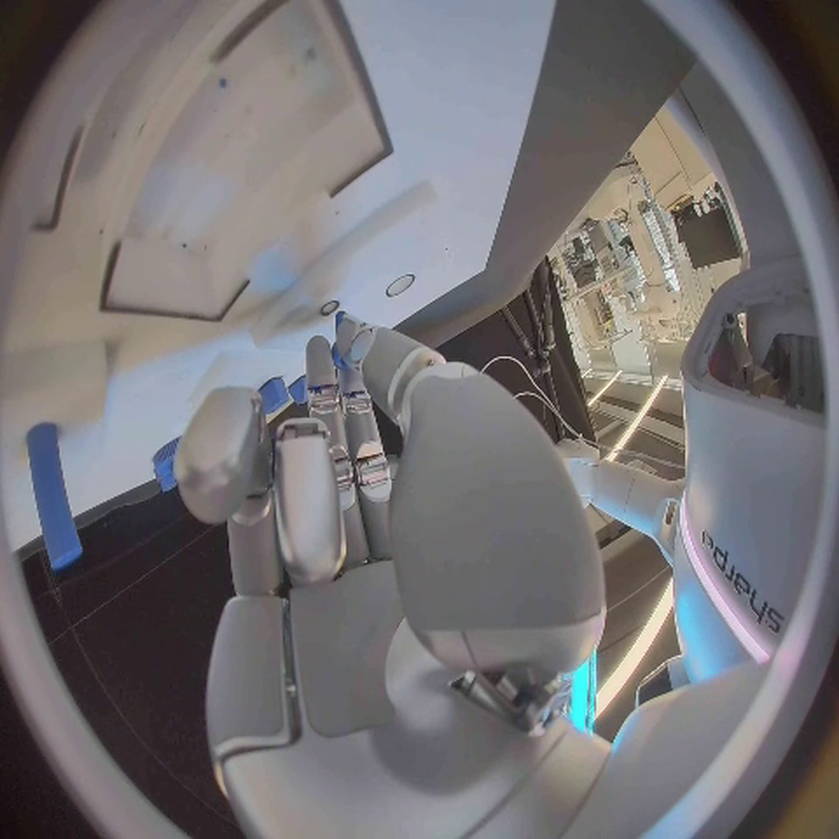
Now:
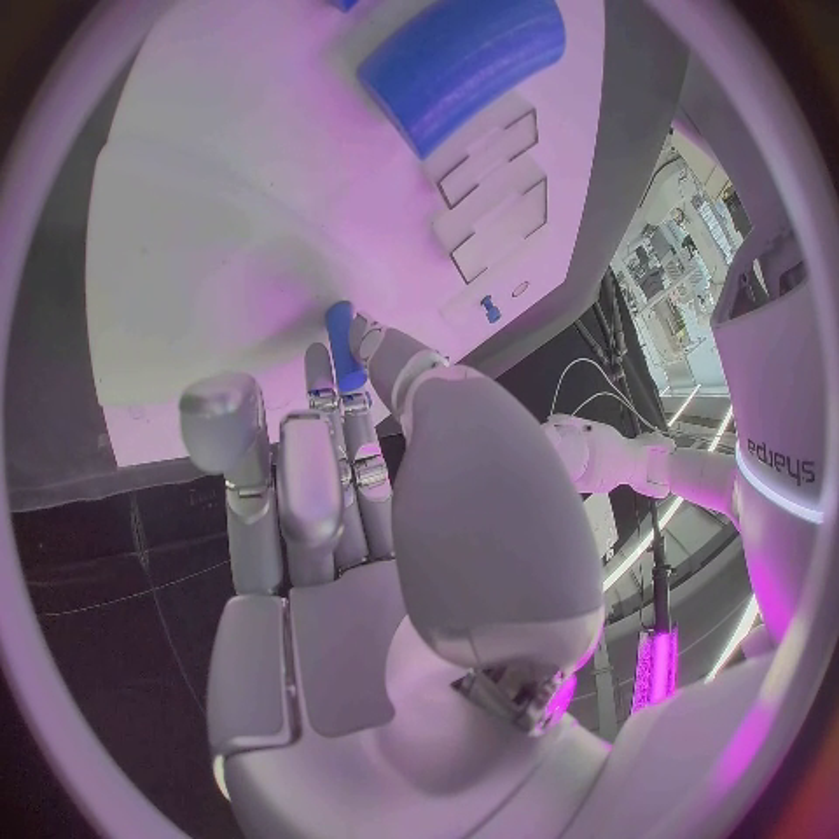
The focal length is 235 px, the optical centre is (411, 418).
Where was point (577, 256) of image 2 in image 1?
[505, 238]
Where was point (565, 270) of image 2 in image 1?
[485, 255]
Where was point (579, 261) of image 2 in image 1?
[507, 246]
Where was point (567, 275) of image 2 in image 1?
[488, 262]
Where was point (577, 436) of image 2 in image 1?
hidden
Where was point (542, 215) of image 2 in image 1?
[380, 132]
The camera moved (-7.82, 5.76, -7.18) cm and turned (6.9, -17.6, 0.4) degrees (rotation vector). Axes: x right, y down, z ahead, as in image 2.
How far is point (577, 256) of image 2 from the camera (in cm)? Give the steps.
Same point in image 1: (505, 238)
Lens distortion: too large to triangulate
Depth: about 22.7 cm
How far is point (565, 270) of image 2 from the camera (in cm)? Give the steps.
Same point in image 1: (485, 255)
Lens distortion: too large to triangulate
Depth: about 24.8 cm
